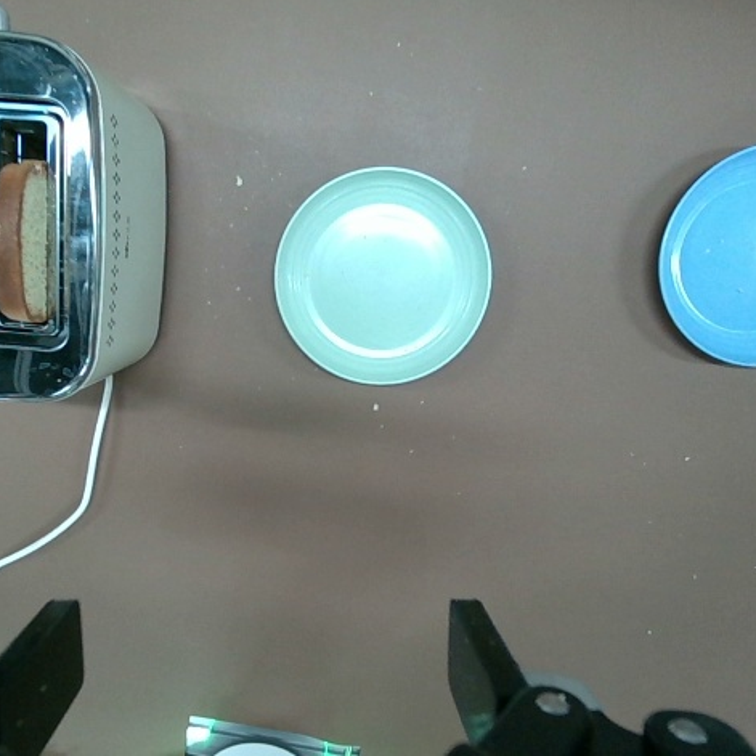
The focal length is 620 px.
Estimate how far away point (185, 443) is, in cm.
63.8
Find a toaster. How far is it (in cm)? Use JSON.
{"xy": [127, 195], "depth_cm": 47.4}
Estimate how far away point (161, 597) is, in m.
0.674
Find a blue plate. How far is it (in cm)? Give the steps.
Location: (751, 251)
Edges: (736, 153), (736, 365)
Size in pixels = 365 - 153 = 212 px
True size: about 19.0 cm
Distance from the camera = focal length * true size / size in pixels = 620 * 19.0 / 212 = 55.6 cm
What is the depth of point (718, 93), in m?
0.548
